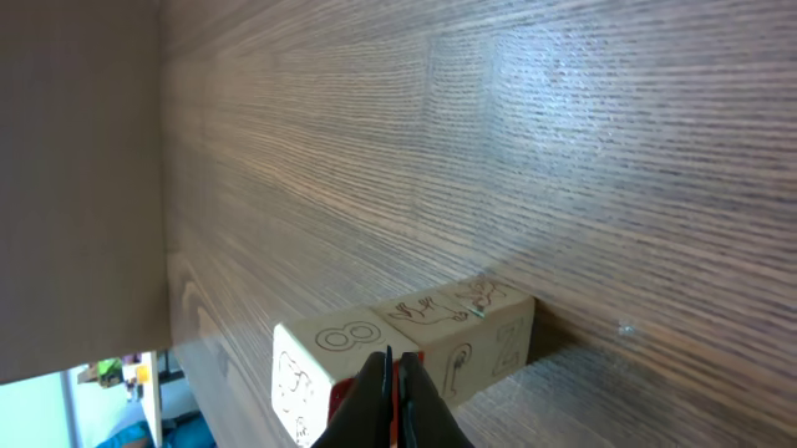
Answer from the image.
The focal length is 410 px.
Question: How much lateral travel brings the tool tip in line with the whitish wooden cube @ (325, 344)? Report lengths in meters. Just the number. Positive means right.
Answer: -0.018

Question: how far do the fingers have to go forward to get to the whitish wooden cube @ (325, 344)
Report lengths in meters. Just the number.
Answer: 0.011

